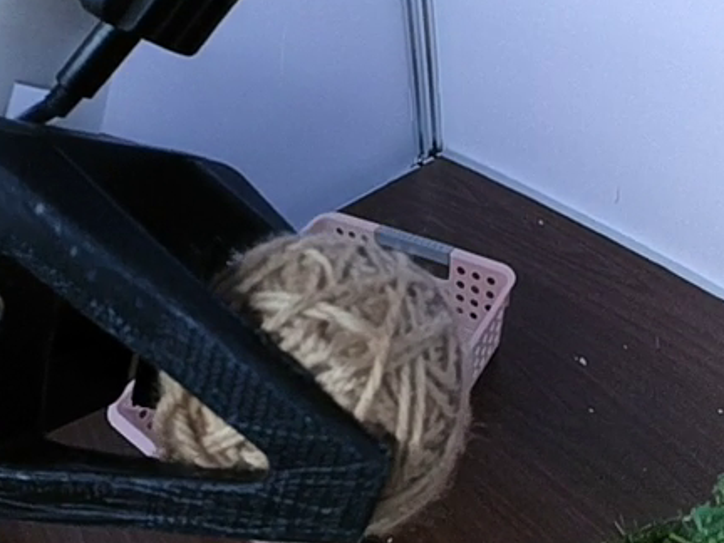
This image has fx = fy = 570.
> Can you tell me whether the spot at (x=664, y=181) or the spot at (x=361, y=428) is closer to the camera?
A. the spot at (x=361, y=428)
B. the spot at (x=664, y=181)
A
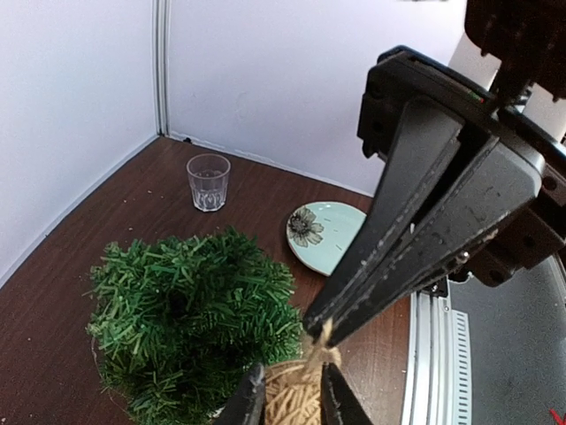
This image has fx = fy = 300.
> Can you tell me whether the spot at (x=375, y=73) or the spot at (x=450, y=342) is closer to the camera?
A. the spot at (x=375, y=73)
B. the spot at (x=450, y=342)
A
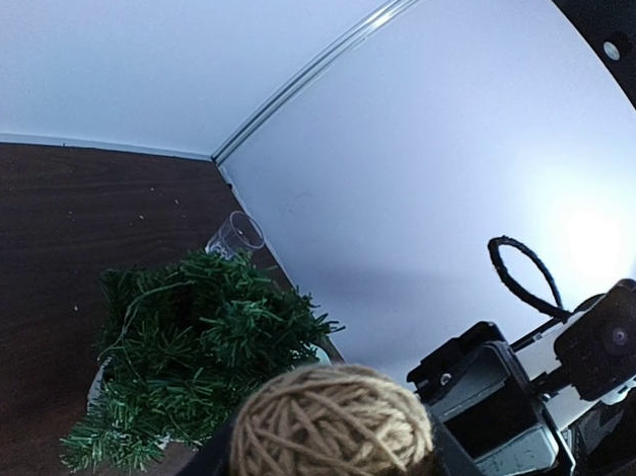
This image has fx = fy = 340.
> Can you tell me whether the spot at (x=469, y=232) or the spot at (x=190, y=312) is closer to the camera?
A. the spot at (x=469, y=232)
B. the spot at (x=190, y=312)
B
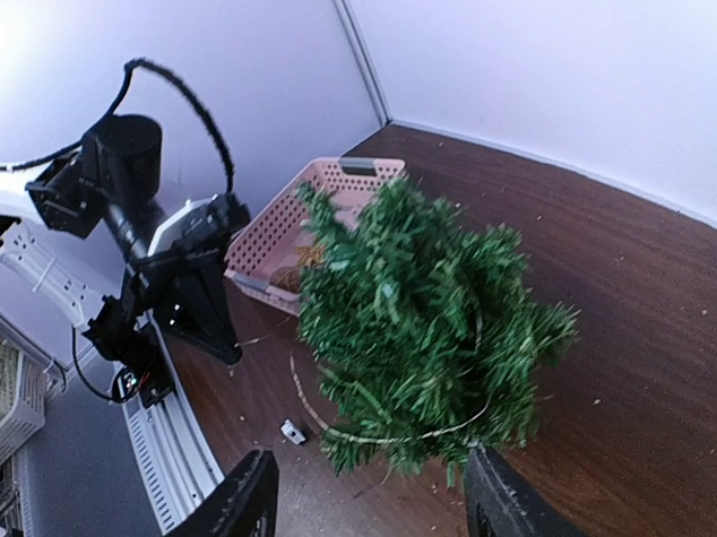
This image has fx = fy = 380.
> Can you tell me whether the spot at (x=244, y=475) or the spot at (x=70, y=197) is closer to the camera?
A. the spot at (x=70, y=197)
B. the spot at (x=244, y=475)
B
